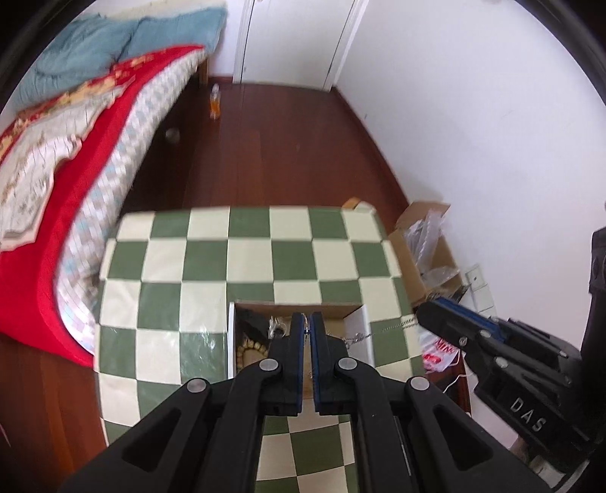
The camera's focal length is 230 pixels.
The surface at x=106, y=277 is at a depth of 29.2 cm.
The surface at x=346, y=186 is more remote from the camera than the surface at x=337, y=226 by 73.5 cm.
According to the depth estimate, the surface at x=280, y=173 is 112.2 cm from the camera.
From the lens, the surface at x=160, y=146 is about 103.1 cm away.
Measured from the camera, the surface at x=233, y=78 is 156.2 cm away.
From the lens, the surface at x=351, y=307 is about 31.7 cm away.
